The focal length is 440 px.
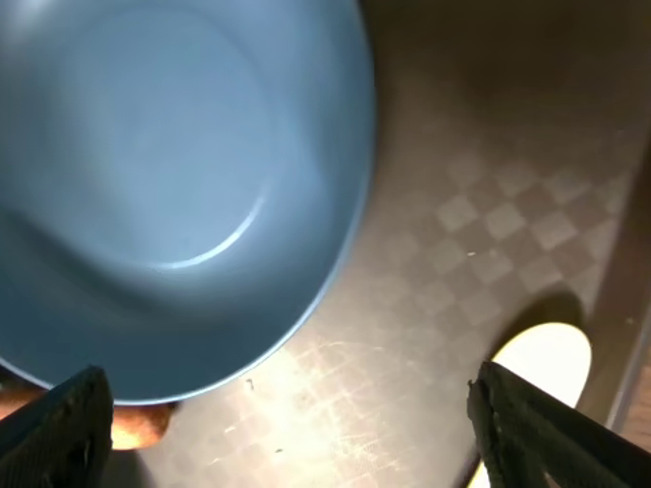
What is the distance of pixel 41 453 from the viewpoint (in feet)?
0.213

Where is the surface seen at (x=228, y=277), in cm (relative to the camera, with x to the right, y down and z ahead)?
(-4.3, 1.5, 19.0)

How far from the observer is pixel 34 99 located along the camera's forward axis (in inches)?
7.55

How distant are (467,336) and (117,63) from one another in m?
0.190

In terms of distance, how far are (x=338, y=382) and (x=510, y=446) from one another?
12.5cm

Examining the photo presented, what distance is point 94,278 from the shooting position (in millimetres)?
202

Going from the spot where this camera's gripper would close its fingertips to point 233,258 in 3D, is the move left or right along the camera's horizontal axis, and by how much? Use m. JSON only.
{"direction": "left", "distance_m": 0.031}

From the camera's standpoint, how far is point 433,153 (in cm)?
17.5

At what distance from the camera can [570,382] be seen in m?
0.171

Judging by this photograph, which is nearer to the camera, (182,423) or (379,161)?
(379,161)

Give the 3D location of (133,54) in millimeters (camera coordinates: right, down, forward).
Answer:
(-84, -83, 184)

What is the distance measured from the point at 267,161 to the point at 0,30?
131mm

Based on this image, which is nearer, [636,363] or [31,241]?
[636,363]

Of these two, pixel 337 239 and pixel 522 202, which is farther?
pixel 522 202

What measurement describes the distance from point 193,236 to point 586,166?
15.8 centimetres

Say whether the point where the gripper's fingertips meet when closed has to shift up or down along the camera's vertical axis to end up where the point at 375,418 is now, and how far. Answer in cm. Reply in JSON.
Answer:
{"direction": "down", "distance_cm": 4.2}

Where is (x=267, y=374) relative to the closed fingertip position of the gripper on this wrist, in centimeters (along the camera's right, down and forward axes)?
(-1.7, 2.6, 10.7)

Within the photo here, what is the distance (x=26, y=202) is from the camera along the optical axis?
0.655ft

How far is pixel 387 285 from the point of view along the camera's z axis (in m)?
0.186

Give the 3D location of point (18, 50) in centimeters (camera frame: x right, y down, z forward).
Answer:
(-13.8, -8.7, 18.4)

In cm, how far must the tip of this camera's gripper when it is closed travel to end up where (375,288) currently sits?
9.9

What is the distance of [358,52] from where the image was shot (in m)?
0.125

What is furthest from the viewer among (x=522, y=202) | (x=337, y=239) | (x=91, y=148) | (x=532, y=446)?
(x=91, y=148)

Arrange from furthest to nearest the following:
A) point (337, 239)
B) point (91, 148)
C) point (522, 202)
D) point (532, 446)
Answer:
point (91, 148) → point (522, 202) → point (337, 239) → point (532, 446)

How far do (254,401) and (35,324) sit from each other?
10.4 centimetres

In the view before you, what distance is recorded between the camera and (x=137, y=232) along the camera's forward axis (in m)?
0.199

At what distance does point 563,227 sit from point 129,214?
0.596 feet
